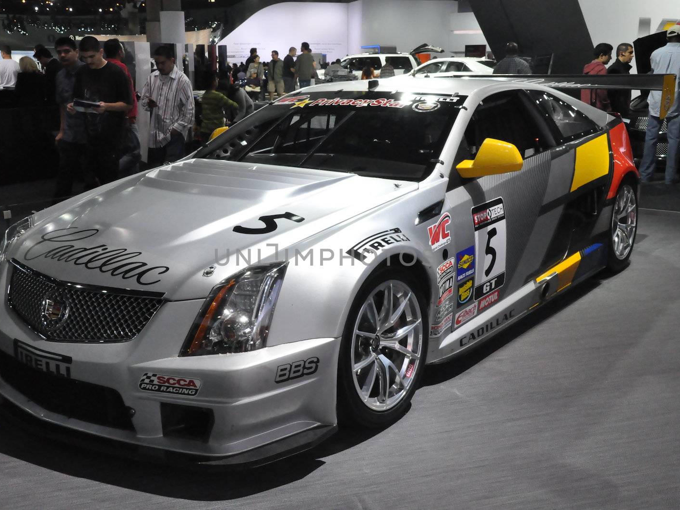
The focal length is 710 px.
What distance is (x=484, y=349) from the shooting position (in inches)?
141

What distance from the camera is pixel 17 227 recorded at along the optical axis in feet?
9.82

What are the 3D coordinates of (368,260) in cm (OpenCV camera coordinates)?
(10, 2, 250)

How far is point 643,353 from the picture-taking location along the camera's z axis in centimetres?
355

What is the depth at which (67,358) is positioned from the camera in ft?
7.44

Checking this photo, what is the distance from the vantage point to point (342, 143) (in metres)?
3.37

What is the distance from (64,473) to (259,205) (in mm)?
1186

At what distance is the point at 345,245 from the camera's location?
2503 millimetres

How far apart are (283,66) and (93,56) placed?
12.1 m

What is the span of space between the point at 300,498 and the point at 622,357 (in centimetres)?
194

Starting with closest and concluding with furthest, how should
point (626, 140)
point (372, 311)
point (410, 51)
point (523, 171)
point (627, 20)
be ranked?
point (372, 311), point (523, 171), point (626, 140), point (627, 20), point (410, 51)

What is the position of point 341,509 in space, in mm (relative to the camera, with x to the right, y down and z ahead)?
(4, 812, 2257)

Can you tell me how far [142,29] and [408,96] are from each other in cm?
1402

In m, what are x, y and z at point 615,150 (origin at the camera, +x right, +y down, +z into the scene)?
(1.73, -0.65, 4.50)

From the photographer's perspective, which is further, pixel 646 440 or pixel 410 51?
pixel 410 51

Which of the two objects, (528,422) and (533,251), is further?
(533,251)

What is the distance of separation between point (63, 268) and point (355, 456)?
4.05 feet

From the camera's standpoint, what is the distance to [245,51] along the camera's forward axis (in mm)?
23137

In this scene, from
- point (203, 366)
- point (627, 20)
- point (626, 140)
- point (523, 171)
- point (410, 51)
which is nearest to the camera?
point (203, 366)

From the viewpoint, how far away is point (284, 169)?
325 centimetres

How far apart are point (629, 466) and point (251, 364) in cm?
140

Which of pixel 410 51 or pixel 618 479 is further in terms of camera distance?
pixel 410 51

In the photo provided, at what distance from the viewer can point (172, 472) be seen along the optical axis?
2.43 m
